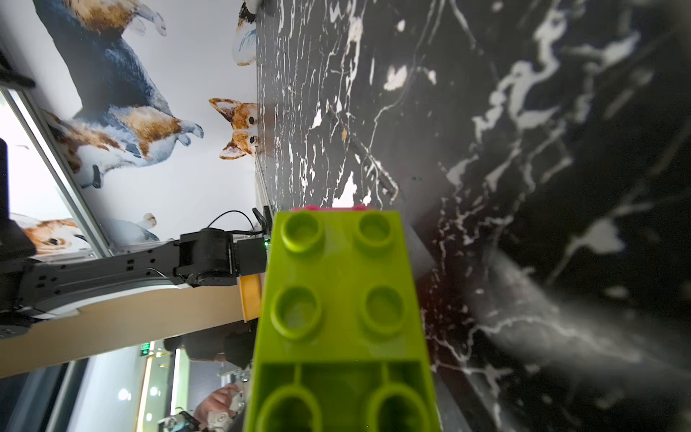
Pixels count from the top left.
how much further is the spot at (323,38) than the spot at (421,158) from the cam
a) 3 cm
b) 16 cm
c) 7 cm
d) 36 cm
c
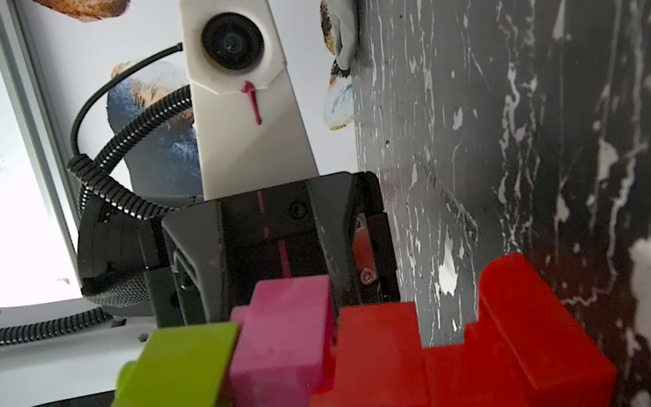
how much further is the spot at (69,388) than the spot at (587,337) from the cam
a) 21 cm
b) 46 cm
a
